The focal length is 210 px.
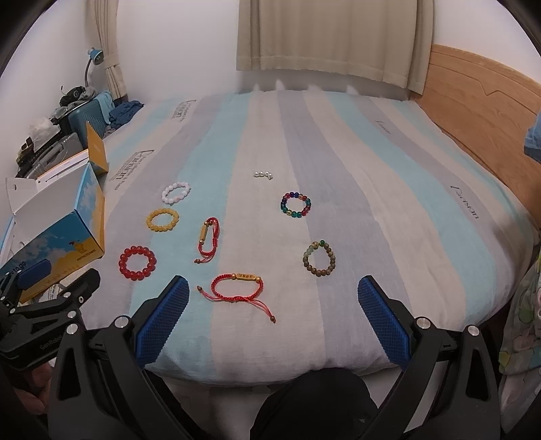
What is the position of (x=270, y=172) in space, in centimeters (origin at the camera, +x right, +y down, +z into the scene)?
(-1.4, -11.7, 49.7)

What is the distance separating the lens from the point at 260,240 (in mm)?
346

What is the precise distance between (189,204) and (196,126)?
21.25 inches

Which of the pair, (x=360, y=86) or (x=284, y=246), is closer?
(x=284, y=246)

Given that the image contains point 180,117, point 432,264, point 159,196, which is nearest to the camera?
point 432,264

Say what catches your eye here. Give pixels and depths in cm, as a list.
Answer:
- striped bed cover (337, 304): 26.7 cm

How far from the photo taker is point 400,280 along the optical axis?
28.8 cm

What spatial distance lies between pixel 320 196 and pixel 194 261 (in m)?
0.277

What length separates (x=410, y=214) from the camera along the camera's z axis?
0.394m

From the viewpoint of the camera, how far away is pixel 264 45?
2.713 feet

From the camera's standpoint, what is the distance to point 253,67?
919 mm

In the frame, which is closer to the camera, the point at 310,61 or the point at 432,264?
the point at 432,264

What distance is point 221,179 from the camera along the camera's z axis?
476mm

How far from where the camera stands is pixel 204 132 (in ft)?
2.356

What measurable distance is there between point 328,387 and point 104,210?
58.6 centimetres

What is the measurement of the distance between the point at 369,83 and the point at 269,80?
0.679 metres

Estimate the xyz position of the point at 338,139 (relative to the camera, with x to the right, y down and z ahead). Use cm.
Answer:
(21.7, -28.0, 66.6)

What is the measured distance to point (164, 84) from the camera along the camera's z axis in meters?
1.004
